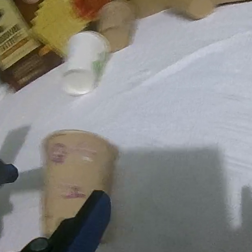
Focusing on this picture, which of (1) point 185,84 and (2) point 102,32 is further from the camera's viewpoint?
(2) point 102,32

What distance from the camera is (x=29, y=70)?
21.61 inches

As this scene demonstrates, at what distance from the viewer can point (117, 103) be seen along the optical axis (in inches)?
12.91

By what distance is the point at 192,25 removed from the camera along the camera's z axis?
0.381m

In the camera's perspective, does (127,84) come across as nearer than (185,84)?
No

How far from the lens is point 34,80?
0.566 m

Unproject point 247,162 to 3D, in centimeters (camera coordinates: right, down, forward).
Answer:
(9.8, 3.0, 18.4)

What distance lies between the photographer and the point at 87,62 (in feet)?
1.200

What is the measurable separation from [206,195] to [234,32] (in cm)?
24.7

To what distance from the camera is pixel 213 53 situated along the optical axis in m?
0.302

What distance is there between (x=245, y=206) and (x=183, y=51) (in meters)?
0.242

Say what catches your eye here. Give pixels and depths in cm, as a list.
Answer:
- printed cup [76, 173]: 19.1 cm

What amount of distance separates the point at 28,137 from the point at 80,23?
254mm

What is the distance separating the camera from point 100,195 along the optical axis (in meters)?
0.114

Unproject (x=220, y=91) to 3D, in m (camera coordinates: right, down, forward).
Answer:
(0.101, -0.038, 0.251)

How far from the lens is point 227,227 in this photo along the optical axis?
0.160m

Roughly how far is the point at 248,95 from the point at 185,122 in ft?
0.231

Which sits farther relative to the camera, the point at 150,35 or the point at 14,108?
the point at 14,108
